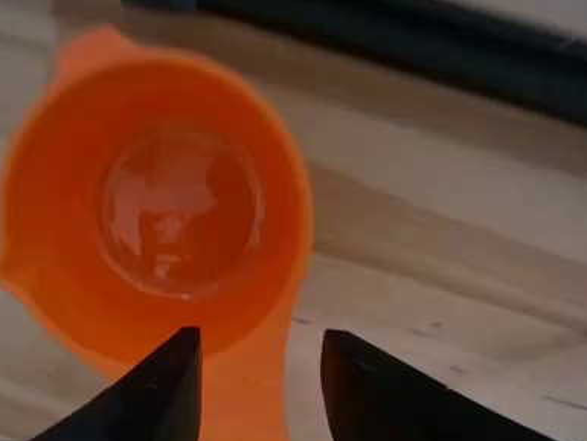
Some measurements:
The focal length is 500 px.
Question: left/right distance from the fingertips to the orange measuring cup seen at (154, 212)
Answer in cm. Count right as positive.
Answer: -3.4

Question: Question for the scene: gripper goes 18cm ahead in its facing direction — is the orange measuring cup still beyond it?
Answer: nope

